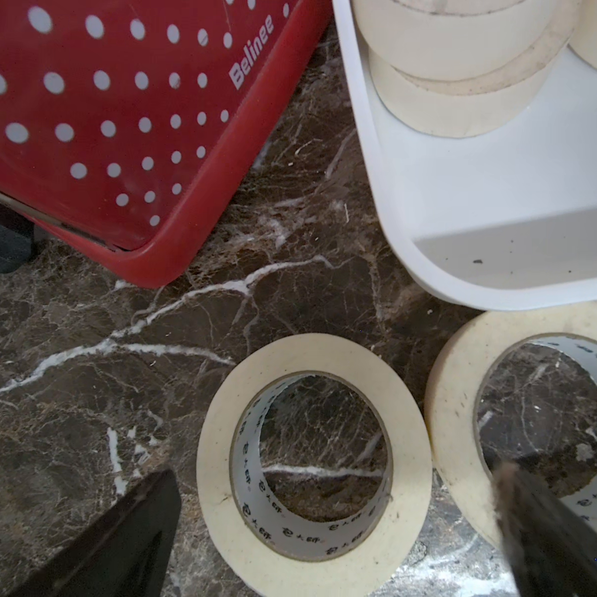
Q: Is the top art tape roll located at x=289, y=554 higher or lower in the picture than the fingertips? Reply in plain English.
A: The top art tape roll located at x=289, y=554 is lower in the picture.
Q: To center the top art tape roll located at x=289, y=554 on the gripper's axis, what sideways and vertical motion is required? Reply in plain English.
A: You'd move 2.2 centimeters to the left and 8.2 centimeters down.
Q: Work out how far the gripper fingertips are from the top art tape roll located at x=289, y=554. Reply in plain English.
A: Close to 8.9 centimeters.
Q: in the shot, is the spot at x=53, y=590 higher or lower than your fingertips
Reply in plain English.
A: In the shot, the spot at x=53, y=590 appears lower than the fingertips.
